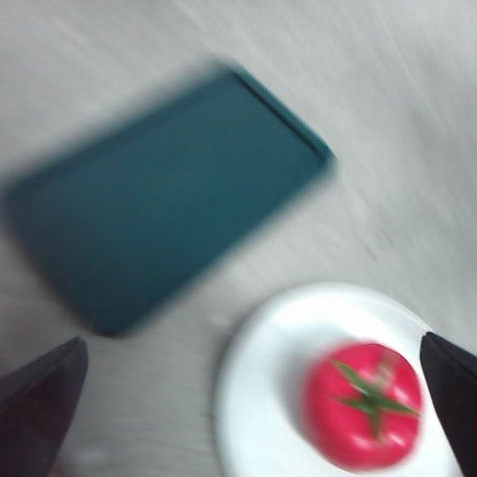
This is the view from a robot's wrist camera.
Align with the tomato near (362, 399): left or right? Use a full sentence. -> To center on the tomato near (362, 399), the arm must translate right.
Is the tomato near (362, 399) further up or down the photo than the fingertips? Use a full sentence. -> In the photo, the tomato near (362, 399) appears further down.
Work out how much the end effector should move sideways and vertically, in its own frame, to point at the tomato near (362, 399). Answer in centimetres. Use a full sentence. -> In gripper coordinates, pointing the fingers straight at the tomato near (362, 399) calls for a shift of 6.4 cm right and 12.0 cm down.
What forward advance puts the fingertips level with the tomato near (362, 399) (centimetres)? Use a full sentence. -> The forward distance from the fingertips along the gripper's axis to the tomato near (362, 399) is 12.2 cm.
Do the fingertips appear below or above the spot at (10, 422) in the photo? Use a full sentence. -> In the photo, the fingertips are above the spot at (10, 422).
